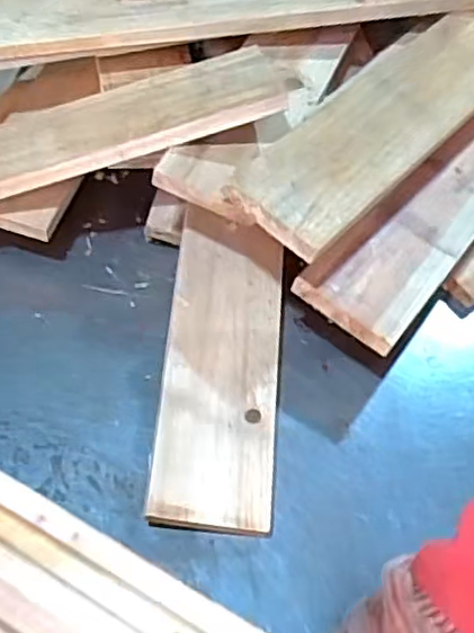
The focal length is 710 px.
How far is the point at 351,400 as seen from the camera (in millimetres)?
519

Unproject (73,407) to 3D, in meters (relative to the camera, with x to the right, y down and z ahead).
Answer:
(-0.115, 0.064, 0.495)

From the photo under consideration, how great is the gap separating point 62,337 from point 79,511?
13.2cm

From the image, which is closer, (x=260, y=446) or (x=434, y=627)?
(x=434, y=627)

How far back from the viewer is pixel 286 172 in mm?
475

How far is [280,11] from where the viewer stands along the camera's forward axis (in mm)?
573

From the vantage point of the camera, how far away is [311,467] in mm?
487

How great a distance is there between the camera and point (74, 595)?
1.166 feet

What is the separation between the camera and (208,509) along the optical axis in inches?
17.43

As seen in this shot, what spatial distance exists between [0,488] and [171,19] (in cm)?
38.0

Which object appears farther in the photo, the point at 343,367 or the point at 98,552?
the point at 343,367

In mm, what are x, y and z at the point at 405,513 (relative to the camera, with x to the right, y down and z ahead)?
(110, 129, 474)

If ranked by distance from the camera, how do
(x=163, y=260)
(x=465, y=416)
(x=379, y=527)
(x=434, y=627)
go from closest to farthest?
(x=434, y=627) < (x=379, y=527) < (x=465, y=416) < (x=163, y=260)

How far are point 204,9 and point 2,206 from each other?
0.228 m

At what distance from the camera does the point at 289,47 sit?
59.8cm

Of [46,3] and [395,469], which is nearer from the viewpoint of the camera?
[395,469]

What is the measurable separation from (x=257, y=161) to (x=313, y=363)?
6.10 inches

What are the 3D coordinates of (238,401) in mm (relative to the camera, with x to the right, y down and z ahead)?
(0, 58, 482)

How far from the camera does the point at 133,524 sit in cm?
45.8

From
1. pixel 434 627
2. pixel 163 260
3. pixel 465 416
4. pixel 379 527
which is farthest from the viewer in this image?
pixel 163 260

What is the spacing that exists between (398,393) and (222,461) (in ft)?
0.483

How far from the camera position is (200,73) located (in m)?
0.532

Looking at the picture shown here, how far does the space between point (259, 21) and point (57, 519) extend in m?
0.414
